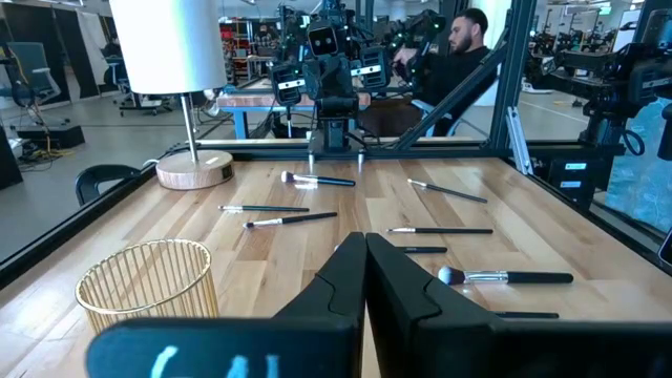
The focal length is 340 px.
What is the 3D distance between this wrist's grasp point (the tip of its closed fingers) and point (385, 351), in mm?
35

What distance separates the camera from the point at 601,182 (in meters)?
0.772

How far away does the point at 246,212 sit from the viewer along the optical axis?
1.728ft

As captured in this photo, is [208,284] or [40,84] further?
[40,84]

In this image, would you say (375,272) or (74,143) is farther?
(74,143)

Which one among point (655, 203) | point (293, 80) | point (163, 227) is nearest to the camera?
point (163, 227)

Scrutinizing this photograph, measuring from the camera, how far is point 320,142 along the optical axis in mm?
766

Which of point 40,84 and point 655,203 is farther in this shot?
point 40,84

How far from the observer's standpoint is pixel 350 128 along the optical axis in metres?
0.800

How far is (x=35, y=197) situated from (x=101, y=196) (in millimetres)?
2936

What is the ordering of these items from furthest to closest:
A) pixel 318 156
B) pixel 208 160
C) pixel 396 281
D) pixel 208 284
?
pixel 318 156 → pixel 208 160 → pixel 208 284 → pixel 396 281

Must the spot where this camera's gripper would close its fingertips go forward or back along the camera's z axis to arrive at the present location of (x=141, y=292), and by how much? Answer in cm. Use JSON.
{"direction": "forward", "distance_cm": 14.1}

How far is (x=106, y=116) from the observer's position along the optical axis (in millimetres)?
5035

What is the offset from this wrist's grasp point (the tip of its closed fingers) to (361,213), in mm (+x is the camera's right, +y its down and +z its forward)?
(25, 13, 409)

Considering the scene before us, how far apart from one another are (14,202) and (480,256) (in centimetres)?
347.6

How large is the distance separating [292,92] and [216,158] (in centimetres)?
21.9

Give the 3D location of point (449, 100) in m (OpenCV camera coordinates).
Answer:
(0.235, -0.195, 0.716)

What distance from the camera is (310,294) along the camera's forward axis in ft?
0.217

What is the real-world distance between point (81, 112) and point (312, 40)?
229.28 inches

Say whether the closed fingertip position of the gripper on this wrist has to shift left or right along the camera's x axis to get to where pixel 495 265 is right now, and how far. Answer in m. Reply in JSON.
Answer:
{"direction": "right", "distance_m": 0.173}

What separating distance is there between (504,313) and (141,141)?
4.602 m

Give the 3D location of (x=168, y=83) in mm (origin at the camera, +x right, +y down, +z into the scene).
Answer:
(-272, -174, 540)

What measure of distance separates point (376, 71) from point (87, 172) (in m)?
0.520

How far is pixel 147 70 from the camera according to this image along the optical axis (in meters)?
0.532

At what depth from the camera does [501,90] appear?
708 mm

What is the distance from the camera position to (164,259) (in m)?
0.259

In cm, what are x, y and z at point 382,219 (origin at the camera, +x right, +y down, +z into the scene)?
(6.5, 4.0, 50.0)
